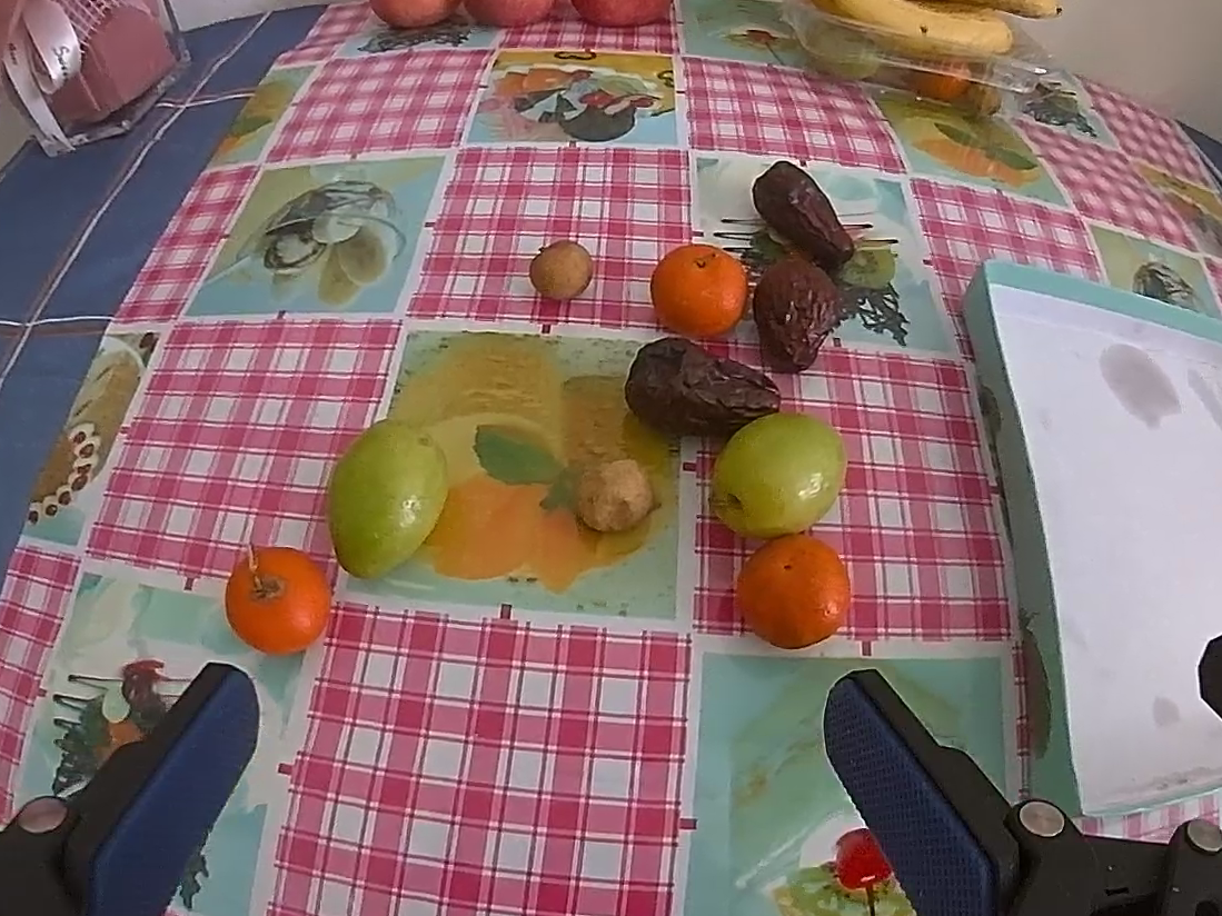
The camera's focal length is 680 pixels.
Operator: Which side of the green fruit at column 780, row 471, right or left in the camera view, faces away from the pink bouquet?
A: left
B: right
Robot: B: right
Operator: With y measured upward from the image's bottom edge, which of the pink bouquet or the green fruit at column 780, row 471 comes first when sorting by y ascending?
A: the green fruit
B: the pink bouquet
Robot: A: the green fruit
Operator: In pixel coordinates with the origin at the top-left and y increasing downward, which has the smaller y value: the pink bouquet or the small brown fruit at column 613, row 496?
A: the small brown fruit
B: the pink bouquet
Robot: B: the pink bouquet
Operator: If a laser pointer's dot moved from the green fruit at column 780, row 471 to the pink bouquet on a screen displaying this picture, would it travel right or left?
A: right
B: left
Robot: B: left
